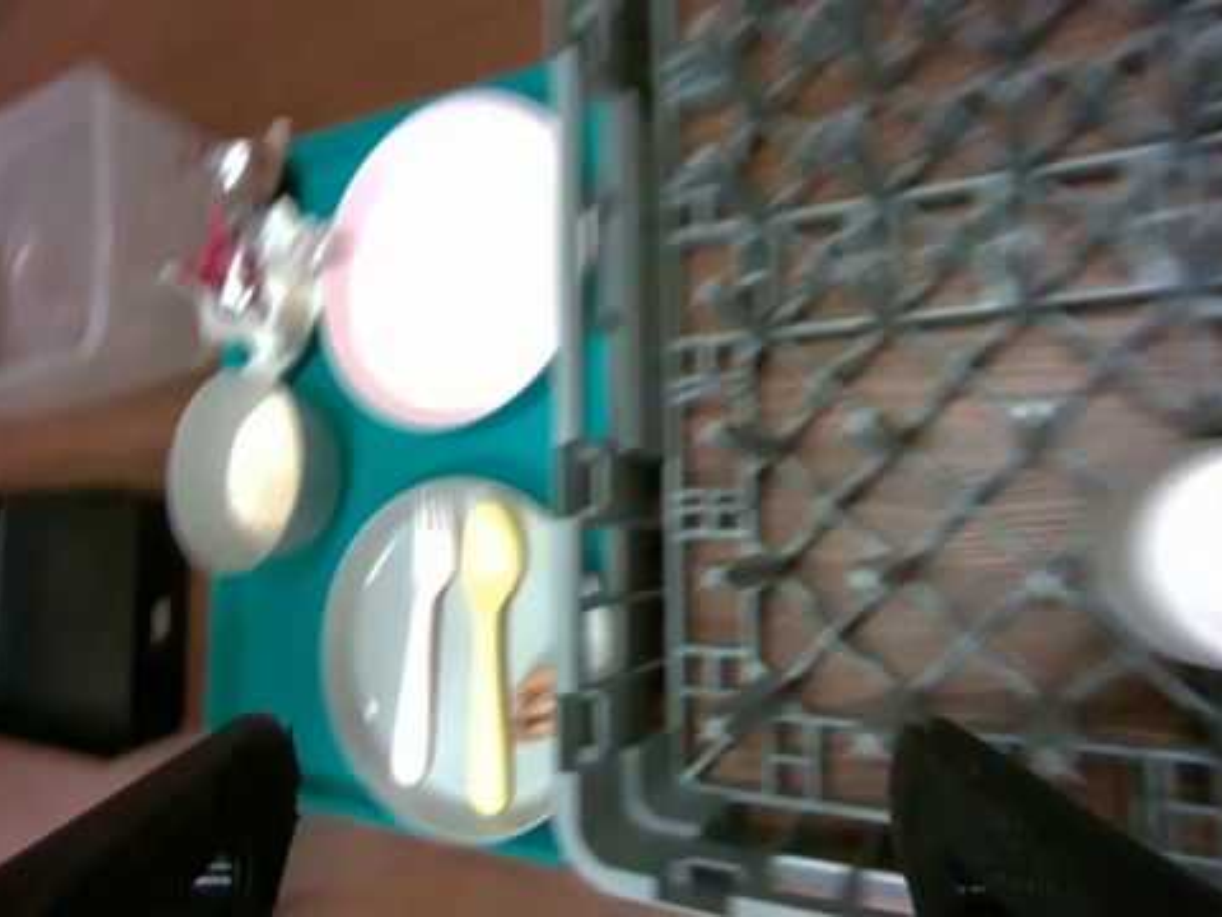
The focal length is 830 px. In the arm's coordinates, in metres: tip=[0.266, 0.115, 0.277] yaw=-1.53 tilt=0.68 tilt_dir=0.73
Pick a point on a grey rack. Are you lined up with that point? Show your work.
Grey rack: at (1009, 230)
Where the gripper would land, going straight down: (903, 587)
Error right in the image: about 0.044 m
Error up in the image: about 0.143 m
Image right, in the arm's axes = (cos(yaw), sin(yaw)) = (cos(-1.53), sin(-1.53)) = (0.041, -0.999)
Image up, in the arm's axes = (-sin(yaw), cos(yaw)) = (0.999, 0.041)
Move = error right * image right + error up * image up = 0.044 * (0.041, -0.999) + 0.143 * (0.999, 0.041) = (0.145, -0.038) m
Goal = tip + move = (0.266, 0.115) + (0.145, -0.038) = (0.411, 0.077) m
Length of the move = sqrt(0.145^2 + (-0.038)^2) = 0.150 m
Lined up (within 0.02 m)? 0.150 >= 0.02, so no
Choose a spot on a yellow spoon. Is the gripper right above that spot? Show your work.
Yellow spoon: at (492, 548)
Where the gripper would land, going straight down: (903, 587)
Error right in the image: about -0.206 m
Error up in the image: about 0.011 m
Image right, in the arm's axes = (cos(yaw), sin(yaw)) = (cos(-1.53), sin(-1.53)) = (0.041, -0.999)
Image up, in the arm's axes = (-sin(yaw), cos(yaw)) = (0.999, 0.041)
Move = error right * image right + error up * image up = -0.206 * (0.041, -0.999) + 0.011 * (0.999, 0.041) = (0.003, 0.206) m
Goal = tip + move = (0.266, 0.115) + (0.003, 0.206) = (0.269, 0.321) m
Length of the move = sqrt(0.003^2 + 0.206^2) = 0.206 m
Lined up (within 0.02 m)? 0.206 >= 0.02, so no
